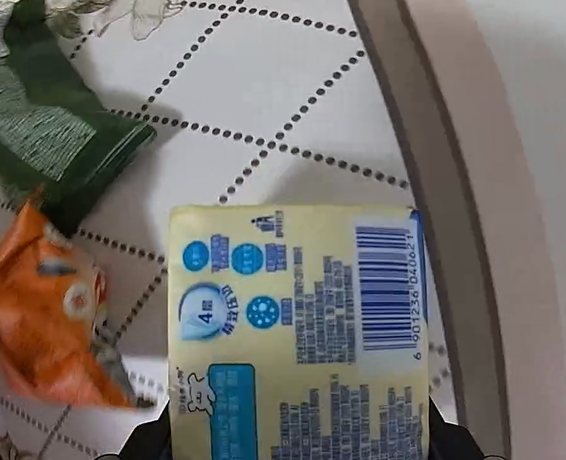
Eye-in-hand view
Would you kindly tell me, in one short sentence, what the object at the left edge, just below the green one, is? It is a crumpled orange packet or wrapper.
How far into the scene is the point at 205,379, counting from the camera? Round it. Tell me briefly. Close to 0.08 meters.
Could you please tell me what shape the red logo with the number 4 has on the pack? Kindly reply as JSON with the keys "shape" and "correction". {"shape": "water drop", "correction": "The logo with the number 4 is blue and white, not red."}
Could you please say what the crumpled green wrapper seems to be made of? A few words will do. Thin, flexible plastic film
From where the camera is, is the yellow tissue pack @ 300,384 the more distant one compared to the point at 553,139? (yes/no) No
